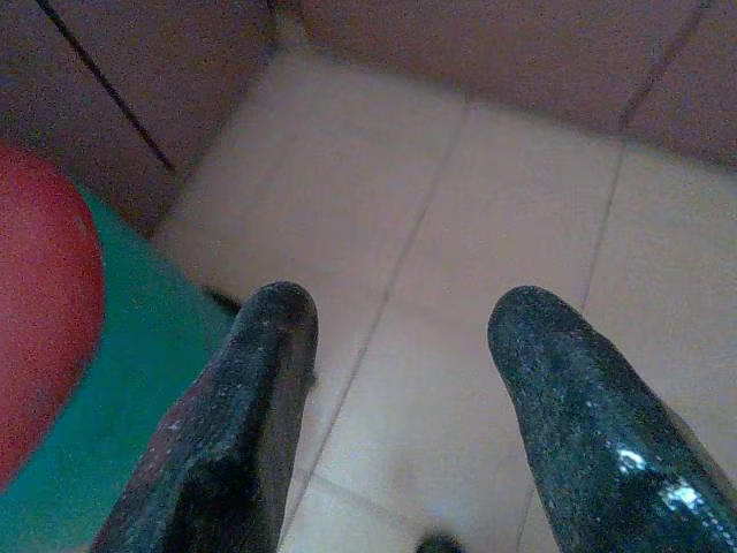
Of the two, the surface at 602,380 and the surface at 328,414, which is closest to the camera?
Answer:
The surface at 602,380.
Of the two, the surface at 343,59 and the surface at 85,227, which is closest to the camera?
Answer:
The surface at 85,227.
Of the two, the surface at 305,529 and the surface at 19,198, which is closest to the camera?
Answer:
The surface at 19,198.
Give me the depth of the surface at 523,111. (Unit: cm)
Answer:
Approx. 85 centimetres.
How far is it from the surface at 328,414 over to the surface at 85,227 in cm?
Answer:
Approx. 49 centimetres.
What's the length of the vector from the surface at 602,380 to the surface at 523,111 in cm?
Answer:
Approx. 88 centimetres.
